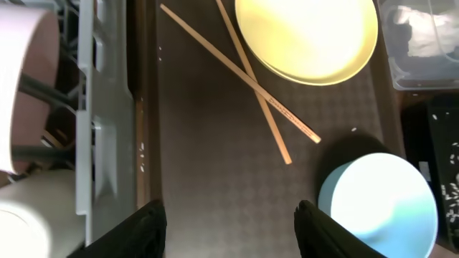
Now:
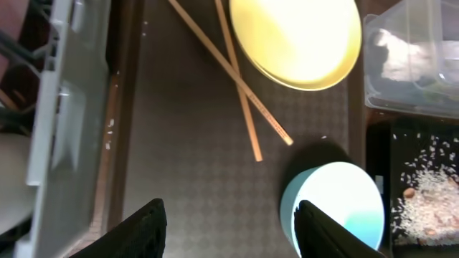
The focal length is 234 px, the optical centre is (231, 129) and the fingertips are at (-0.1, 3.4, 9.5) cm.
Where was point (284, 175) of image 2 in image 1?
[317, 174]
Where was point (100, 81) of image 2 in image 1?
[126, 110]
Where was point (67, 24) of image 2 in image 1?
[92, 66]
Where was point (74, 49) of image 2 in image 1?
[100, 86]
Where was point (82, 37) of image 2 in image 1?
[106, 74]
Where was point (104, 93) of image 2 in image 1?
[132, 120]
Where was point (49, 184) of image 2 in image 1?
[94, 211]
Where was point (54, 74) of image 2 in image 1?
[86, 112]
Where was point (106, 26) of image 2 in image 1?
[125, 59]
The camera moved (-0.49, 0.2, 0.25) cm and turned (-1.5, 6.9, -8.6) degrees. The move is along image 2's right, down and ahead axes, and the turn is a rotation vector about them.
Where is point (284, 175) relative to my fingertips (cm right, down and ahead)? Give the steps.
Same point in image 1: (317, 174)
Lens distortion: small
With the camera's turn undone = (317, 174) rotated by (1.5, -6.9, 8.6) degrees = (279, 176)
Parallax in x = 279 - 284 = -5 px, too small to triangulate
Estimated depth: about 27.9 cm
Right of the camera = (x - centre x) * depth / focal length = (284 - 231) * 27.9 / 234 = 6.3 cm
Down from the camera = (y - centre y) * depth / focal length = (175 - 129) * 27.9 / 234 = 5.5 cm
From the fingertips = (right, down, depth) - fingertips = (6.3, 5.5, 27.9) - (-0.1, 3.4, 9.5) = (6.4, 2.1, 18.4) cm
Would closing now pinch that exact spot? no
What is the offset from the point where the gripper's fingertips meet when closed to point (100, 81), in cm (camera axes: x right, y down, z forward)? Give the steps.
Same point in image 1: (126, 110)
Lens distortion: small
With the camera's turn undone = (126, 110) rotated by (1.5, -6.9, 8.6) degrees = (95, 84)
Parallax in x = 95 - 100 = -5 px, too small to triangulate
Estimated depth: about 20.2 cm
Right of the camera: about -11.5 cm
Down from the camera: about -4.2 cm
From the fingertips = (right, down, depth) - fingertips = (-11.5, -4.2, 20.2) - (-0.1, 3.4, 9.5) = (-11.4, -7.6, 10.7) cm
Would closing now pinch that exact spot? no
